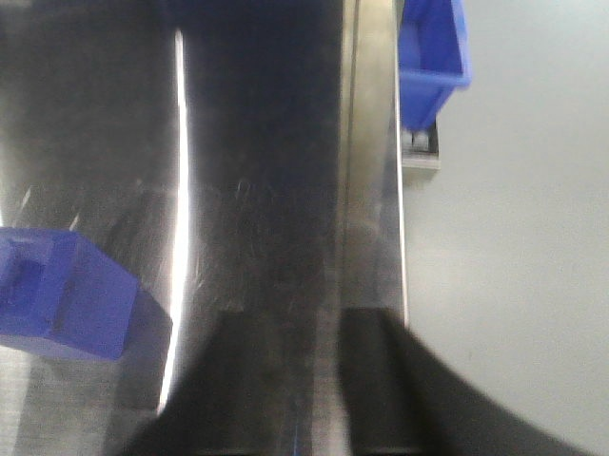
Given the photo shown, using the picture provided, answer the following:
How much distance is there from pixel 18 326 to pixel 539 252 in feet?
3.591

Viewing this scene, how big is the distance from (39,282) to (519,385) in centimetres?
99.4

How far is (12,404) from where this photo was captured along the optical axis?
0.753ft

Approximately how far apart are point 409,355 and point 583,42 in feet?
4.573

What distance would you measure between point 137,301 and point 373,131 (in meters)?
0.169

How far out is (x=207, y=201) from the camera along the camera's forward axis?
27.7 cm

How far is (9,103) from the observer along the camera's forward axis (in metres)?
0.318

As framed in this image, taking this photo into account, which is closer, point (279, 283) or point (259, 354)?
point (259, 354)

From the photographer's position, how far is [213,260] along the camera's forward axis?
259 mm

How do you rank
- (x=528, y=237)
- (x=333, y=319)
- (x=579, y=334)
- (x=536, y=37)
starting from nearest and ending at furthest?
1. (x=333, y=319)
2. (x=579, y=334)
3. (x=528, y=237)
4. (x=536, y=37)

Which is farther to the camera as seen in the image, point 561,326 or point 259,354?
point 561,326

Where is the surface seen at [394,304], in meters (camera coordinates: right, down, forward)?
(0.048, 0.050, 0.255)

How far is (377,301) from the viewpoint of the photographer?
0.816ft

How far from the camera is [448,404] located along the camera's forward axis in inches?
2.85

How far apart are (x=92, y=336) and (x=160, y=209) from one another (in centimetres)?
8.1

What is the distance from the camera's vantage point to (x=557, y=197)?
3.721ft

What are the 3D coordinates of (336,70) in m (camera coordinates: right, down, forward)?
(0.021, -0.095, 0.317)

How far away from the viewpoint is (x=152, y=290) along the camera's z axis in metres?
0.253

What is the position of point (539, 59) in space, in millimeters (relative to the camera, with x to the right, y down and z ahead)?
(586, -383, 1192)

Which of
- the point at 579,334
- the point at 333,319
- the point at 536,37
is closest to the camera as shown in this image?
the point at 333,319

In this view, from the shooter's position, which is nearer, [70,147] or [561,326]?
[70,147]

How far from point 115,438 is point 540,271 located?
1.032 meters

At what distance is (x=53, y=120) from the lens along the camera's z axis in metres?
0.309
